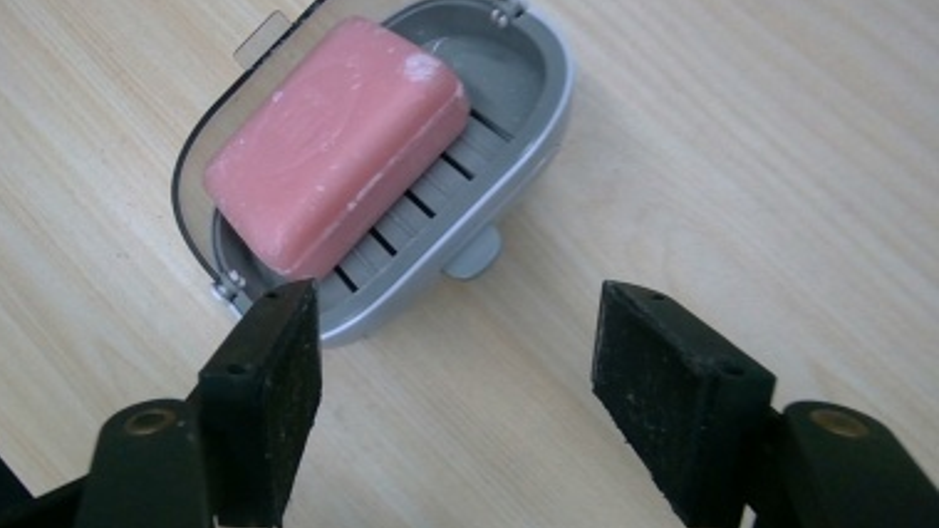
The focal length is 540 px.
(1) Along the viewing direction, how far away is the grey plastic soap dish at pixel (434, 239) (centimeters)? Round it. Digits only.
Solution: 16
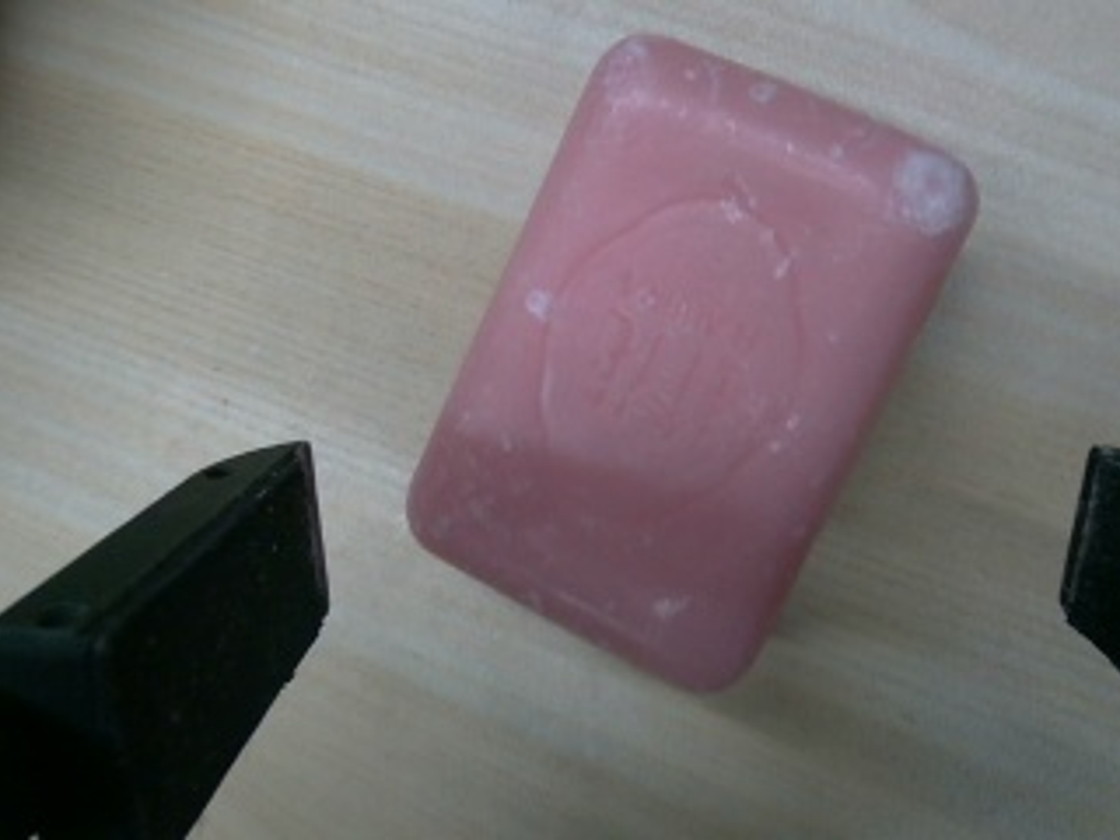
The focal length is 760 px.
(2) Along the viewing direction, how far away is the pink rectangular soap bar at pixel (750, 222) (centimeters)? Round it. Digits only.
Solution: 9
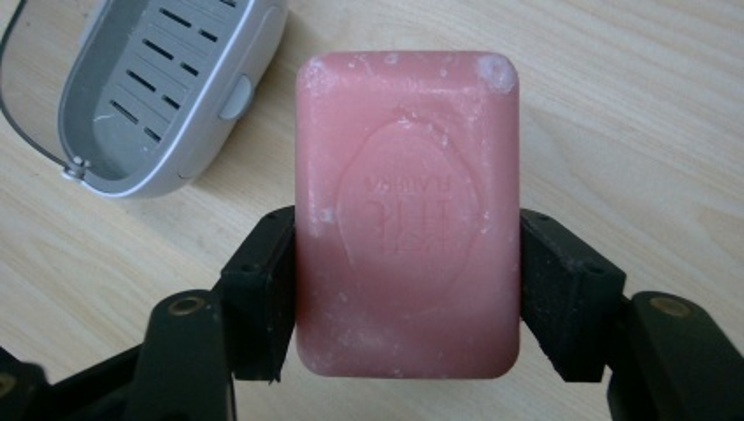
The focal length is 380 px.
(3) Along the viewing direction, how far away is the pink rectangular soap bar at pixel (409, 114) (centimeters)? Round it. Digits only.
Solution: 8
